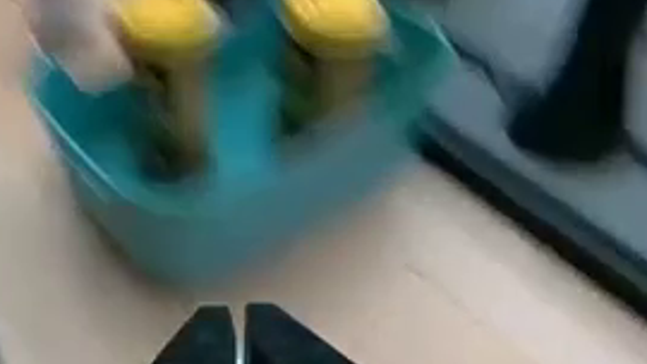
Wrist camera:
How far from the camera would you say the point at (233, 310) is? 386 mm.
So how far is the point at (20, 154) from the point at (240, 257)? 162 mm.
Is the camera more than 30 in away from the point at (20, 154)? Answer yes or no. No.
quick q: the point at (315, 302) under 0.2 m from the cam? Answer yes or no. No.
